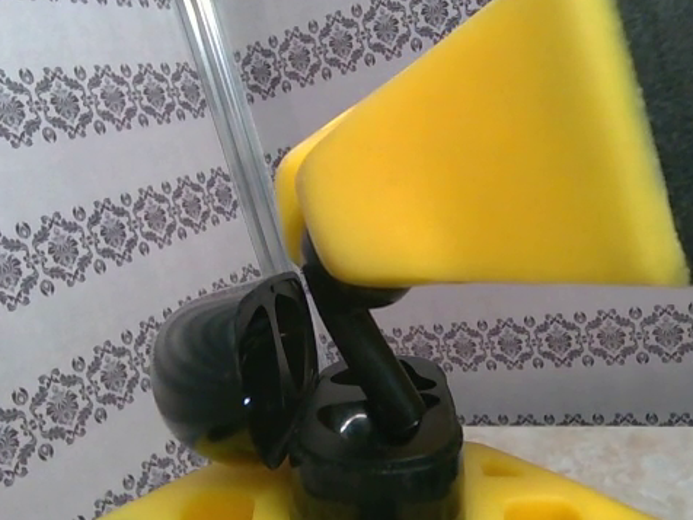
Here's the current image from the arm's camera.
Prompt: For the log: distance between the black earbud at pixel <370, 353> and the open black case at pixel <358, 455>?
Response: 0.6 inches

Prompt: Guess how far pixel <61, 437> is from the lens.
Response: 21.0 inches

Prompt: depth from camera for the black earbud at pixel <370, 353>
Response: 2.8 inches

